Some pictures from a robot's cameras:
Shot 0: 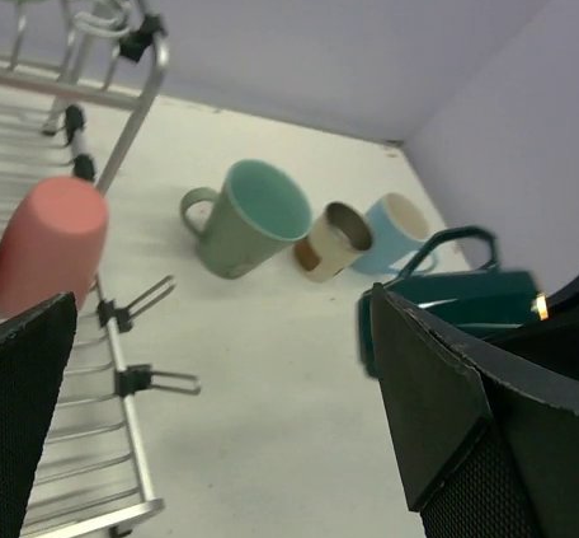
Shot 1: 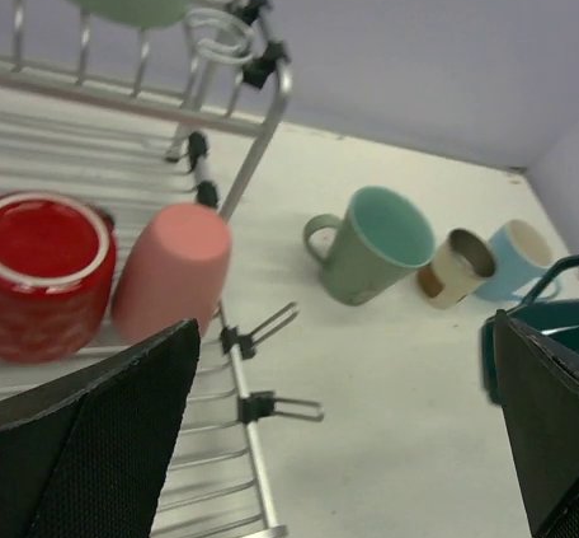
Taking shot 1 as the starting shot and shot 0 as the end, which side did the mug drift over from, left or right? right
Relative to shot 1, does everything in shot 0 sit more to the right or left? left
